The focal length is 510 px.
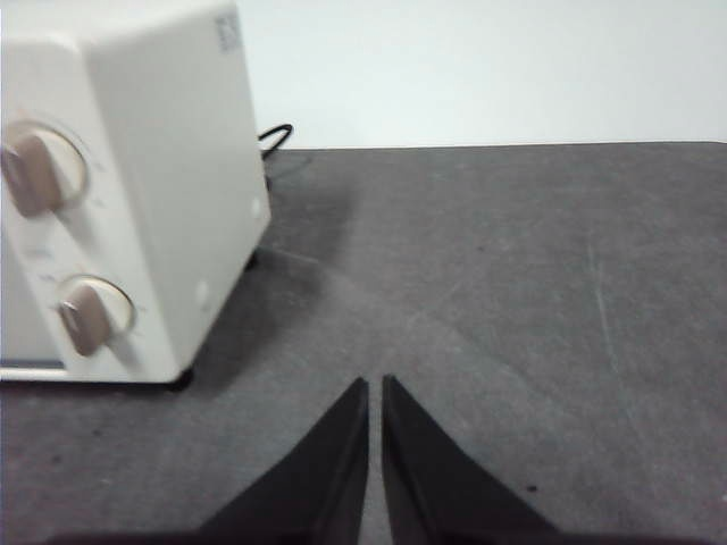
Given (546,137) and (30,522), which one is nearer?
(30,522)

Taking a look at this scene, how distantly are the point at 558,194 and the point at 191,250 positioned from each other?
15.93 inches

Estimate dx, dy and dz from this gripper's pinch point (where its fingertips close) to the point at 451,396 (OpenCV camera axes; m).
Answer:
(0.045, 0.045, 0.179)

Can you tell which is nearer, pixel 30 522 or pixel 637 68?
pixel 30 522

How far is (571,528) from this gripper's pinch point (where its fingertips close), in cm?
16.5

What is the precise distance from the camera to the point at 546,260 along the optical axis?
0.432 meters

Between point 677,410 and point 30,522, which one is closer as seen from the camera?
point 30,522

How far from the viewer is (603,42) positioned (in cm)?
61.9

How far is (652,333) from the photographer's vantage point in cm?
34.8

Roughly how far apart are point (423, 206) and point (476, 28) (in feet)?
0.816

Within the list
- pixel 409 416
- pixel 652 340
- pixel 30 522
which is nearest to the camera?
pixel 409 416

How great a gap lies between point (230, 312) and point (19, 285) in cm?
14.6

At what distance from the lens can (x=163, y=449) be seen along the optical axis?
27.6 centimetres

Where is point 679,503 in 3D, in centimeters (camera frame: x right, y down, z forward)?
(14.4, 10.9, 24.0)

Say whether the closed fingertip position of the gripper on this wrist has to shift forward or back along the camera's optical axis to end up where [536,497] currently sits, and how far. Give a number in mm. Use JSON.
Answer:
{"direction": "forward", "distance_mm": 122}

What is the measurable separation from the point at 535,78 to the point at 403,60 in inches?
6.57

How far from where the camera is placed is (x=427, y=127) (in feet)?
2.247

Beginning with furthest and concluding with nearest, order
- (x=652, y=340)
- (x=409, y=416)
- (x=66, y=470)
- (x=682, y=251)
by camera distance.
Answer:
(x=682, y=251) > (x=652, y=340) > (x=66, y=470) > (x=409, y=416)

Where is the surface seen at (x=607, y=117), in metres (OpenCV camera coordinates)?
(0.303, -0.199, 0.666)

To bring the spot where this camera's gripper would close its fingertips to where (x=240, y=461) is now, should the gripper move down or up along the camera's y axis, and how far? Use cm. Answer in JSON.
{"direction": "down", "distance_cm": 7.0}

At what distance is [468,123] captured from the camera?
679 mm

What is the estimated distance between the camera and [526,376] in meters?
0.316

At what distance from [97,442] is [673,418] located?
31.6cm

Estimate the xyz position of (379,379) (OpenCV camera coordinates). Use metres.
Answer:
(0.004, 0.068, 0.317)

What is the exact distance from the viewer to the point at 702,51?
61.7 centimetres

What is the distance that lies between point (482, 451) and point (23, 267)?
245 mm

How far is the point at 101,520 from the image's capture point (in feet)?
0.790
